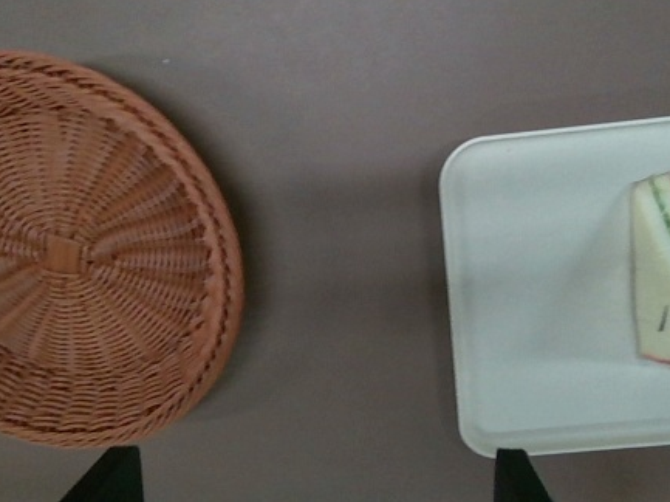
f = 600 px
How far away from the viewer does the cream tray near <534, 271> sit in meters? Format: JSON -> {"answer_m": 0.450}
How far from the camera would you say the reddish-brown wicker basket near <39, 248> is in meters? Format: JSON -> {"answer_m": 0.475}
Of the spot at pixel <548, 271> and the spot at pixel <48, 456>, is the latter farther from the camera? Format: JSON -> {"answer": true}
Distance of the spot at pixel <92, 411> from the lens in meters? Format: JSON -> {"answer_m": 0.485}
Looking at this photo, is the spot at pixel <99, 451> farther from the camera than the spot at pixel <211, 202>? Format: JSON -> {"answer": true}
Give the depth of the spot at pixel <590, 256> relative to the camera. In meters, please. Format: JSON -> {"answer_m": 0.442}
